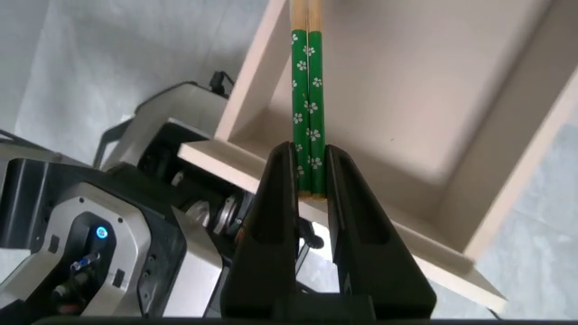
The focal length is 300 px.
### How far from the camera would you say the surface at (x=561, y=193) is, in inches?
29.6 in

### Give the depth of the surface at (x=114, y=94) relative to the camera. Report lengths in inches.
36.0 in

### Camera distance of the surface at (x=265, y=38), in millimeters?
332 mm

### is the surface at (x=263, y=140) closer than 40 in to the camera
yes

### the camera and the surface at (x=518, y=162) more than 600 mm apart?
no

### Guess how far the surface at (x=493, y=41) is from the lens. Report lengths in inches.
16.0 in

